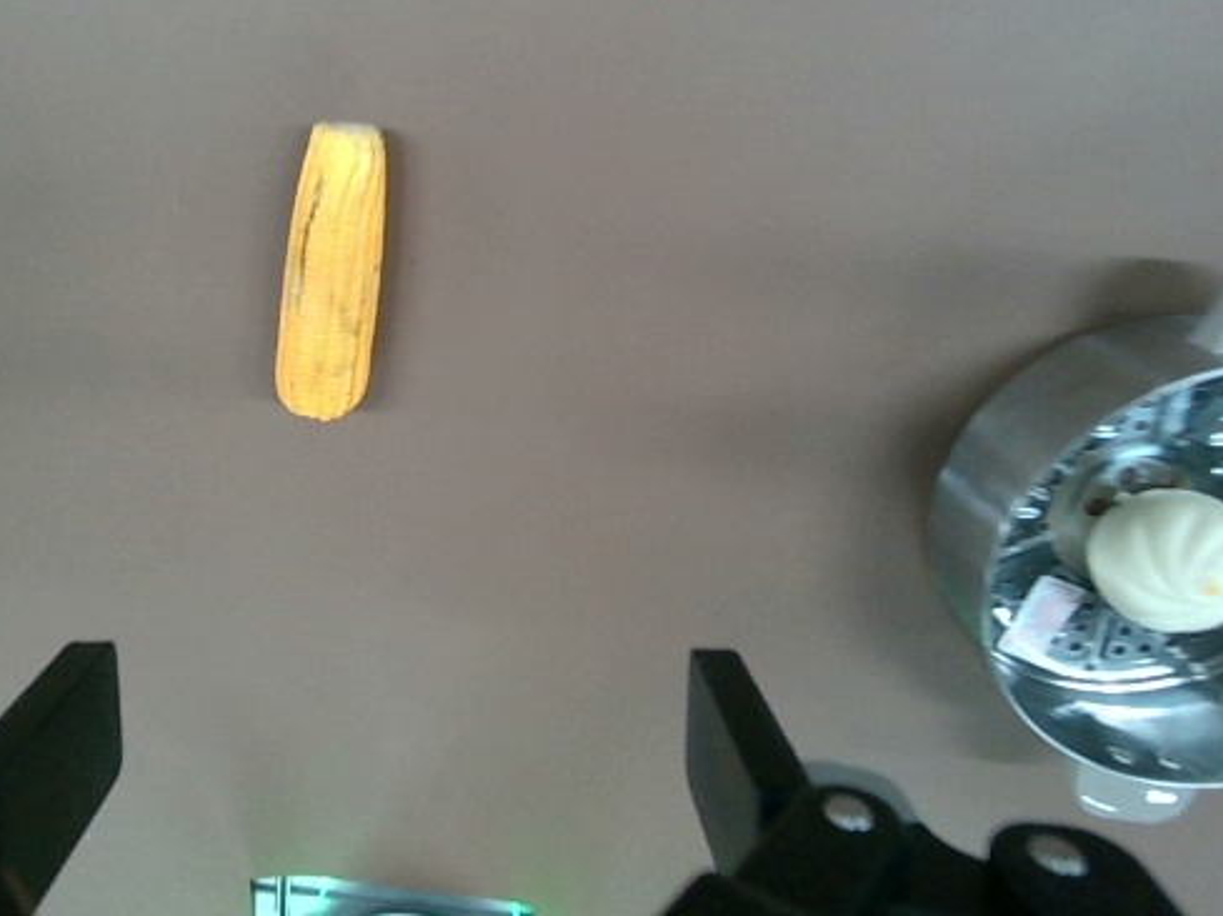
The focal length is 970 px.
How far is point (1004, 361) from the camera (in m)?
0.53
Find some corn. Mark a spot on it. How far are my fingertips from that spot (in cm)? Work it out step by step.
Where the fingertips would meet: pixel (412, 671), depth ≈ 16.4 cm
Corn: pixel (338, 208), depth ≈ 48.0 cm
Ahead = object depth - fingertip depth = 48.0 - 16.4 = 31.6 cm
Right of the fingertips ≈ -5.7 cm
Down from the fingertips ≈ -11.4 cm
Total distance = √(ahead² + right² + down²) = √(31.6² + (-5.7)² + (-11.4)²) = 34.1 cm
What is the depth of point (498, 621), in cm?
59.2
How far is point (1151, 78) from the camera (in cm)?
47.8
